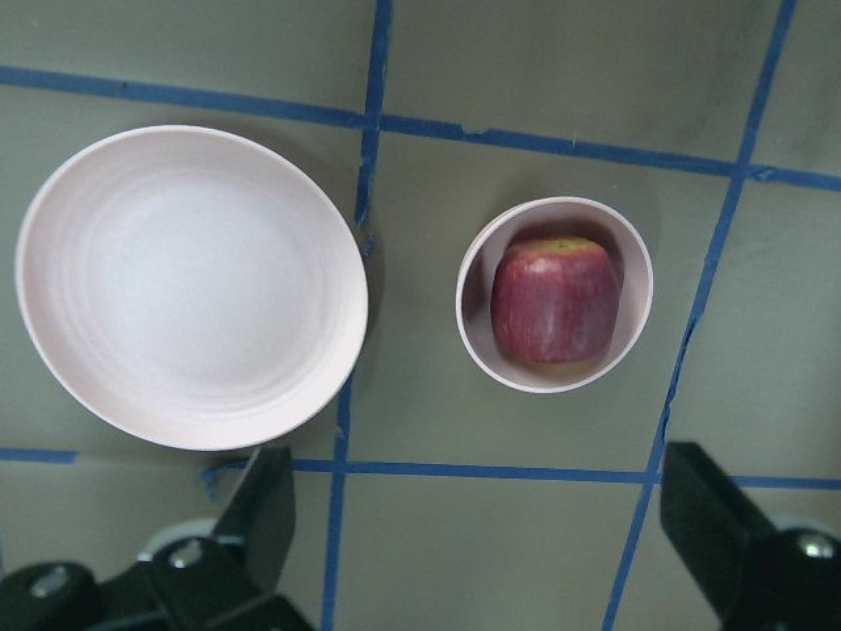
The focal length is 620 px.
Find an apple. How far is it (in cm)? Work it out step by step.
Position in the image: (556, 285)
Endpoints: (492, 300), (618, 300)
Size in pixels = 618 - 492 = 126 px
True size: about 7.4 cm
Distance = focal length * true size / size in pixels = 620 * 7.4 / 126 = 36.4 cm
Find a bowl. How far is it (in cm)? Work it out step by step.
Position in the image: (553, 216)
Endpoints: (554, 197), (554, 392)
Size in pixels = 392 - 197 = 195 px
True size: about 11.9 cm
Distance = focal length * true size / size in pixels = 620 * 11.9 / 195 = 37.8 cm
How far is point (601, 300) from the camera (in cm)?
35.5
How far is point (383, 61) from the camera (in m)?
0.35
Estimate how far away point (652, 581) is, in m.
0.52
